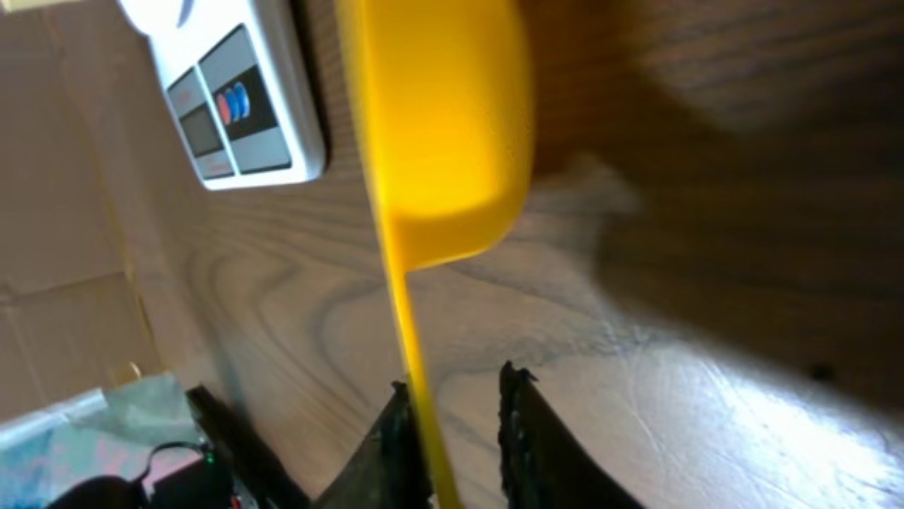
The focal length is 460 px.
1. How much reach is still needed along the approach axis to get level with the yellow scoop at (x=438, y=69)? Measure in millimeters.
Approx. 29 mm.
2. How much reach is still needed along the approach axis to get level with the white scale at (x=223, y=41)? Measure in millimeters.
Approx. 132 mm.
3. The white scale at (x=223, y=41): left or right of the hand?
Left.
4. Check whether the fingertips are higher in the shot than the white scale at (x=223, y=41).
No.
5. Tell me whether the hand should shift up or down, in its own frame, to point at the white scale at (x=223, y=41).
Up.
